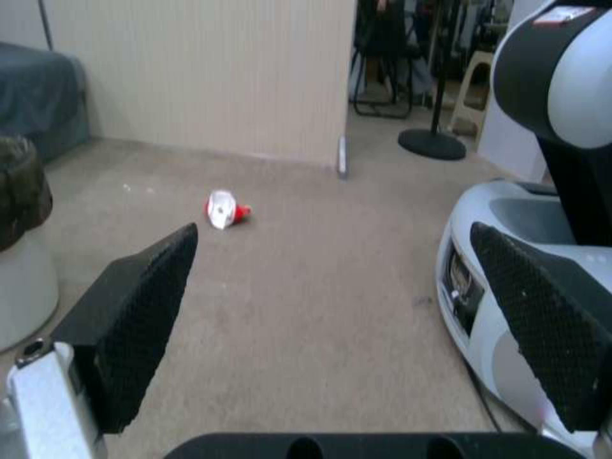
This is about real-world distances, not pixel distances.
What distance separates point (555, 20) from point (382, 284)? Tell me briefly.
Somewhere around 0.56 metres.
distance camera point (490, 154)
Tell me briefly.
Its depth is about 1.88 metres.
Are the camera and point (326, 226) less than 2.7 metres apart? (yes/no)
Yes
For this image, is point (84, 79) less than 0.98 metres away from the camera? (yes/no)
No
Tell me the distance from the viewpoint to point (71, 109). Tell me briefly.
Approximately 1.40 metres.
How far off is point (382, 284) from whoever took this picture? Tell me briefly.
0.89 metres from the camera.
